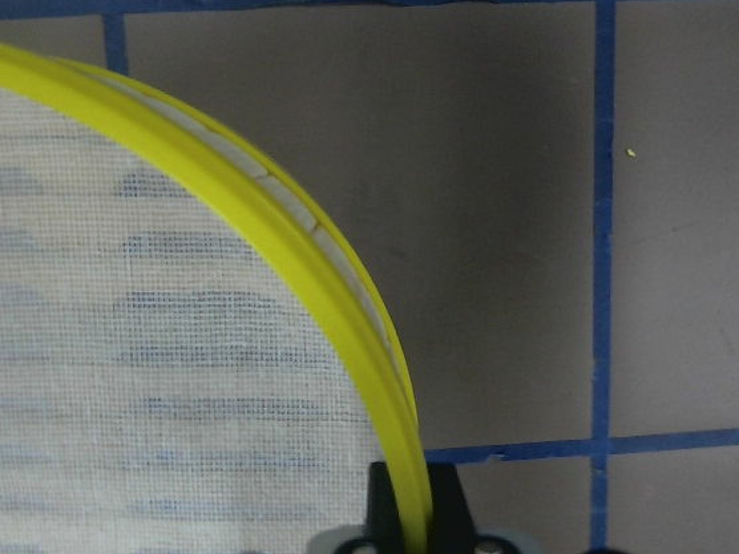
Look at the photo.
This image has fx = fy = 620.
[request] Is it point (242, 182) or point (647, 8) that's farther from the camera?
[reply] Farther: point (647, 8)
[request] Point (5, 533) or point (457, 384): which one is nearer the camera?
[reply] point (5, 533)
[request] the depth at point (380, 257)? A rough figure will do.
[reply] About 32 cm from the camera.
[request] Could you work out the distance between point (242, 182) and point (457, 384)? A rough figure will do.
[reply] Close to 24 cm.
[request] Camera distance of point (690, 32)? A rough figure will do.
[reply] Roughly 31 cm from the viewpoint.
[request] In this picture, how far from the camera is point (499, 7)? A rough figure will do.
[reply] 30 cm from the camera.
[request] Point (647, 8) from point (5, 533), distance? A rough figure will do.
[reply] It comes to 34 cm.
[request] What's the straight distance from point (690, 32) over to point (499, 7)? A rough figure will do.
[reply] Approximately 10 cm.
